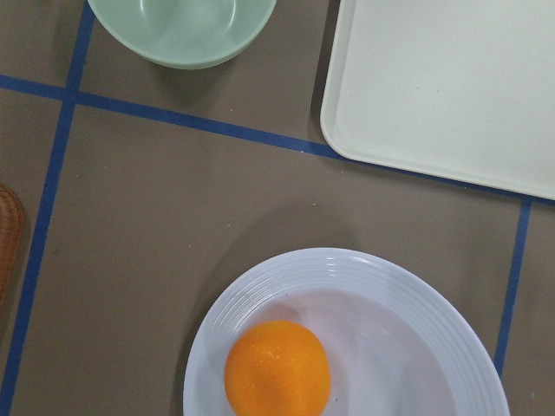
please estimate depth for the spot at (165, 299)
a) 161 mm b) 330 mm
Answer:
b
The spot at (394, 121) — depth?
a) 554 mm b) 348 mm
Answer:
b
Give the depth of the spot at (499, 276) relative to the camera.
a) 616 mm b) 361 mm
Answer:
b
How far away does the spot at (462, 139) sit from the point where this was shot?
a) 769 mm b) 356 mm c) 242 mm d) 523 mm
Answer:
b
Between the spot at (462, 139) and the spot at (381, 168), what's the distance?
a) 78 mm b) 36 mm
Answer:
a
